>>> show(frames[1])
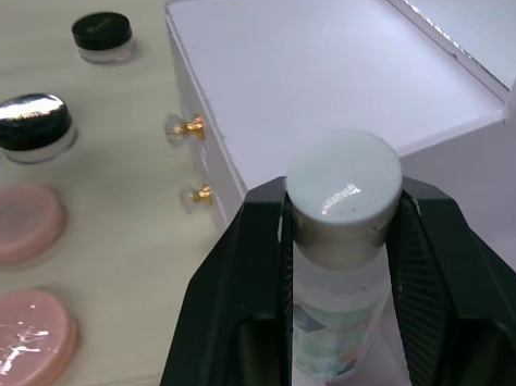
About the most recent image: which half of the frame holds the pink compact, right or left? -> left
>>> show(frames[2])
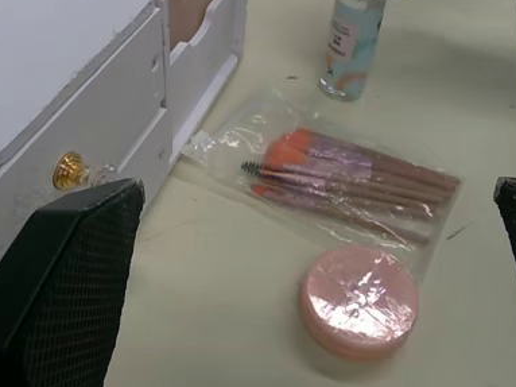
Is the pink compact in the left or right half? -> right
